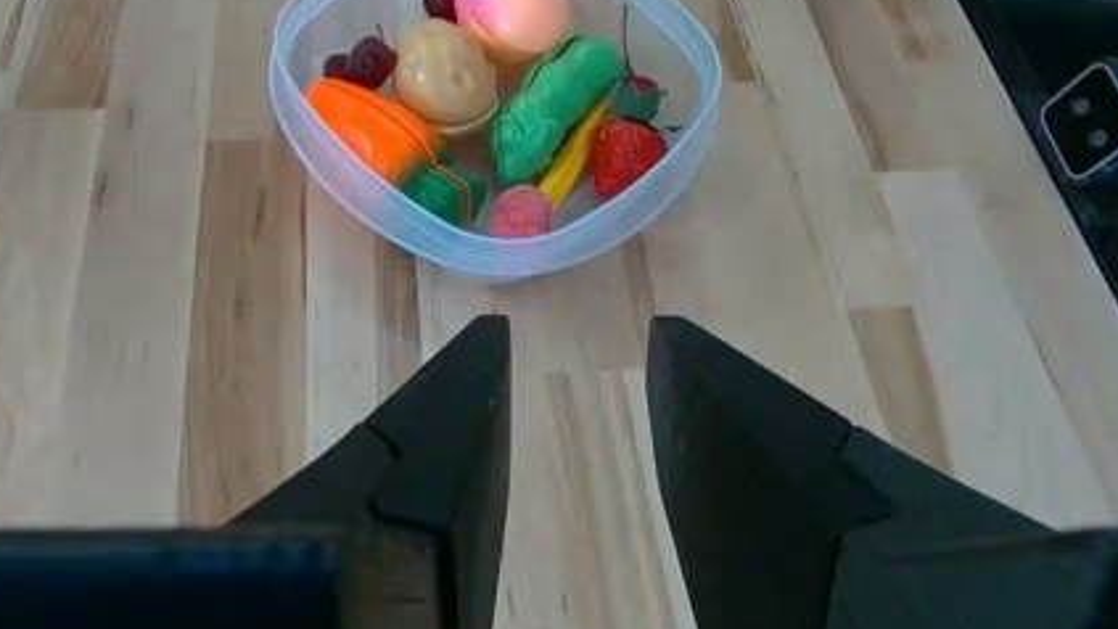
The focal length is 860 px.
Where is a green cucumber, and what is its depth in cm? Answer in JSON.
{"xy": [559, 107], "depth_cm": 36.0}
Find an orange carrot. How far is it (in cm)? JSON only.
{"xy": [368, 125], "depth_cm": 34.2}
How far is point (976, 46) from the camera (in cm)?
47.7
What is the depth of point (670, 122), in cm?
39.1
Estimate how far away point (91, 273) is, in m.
0.337
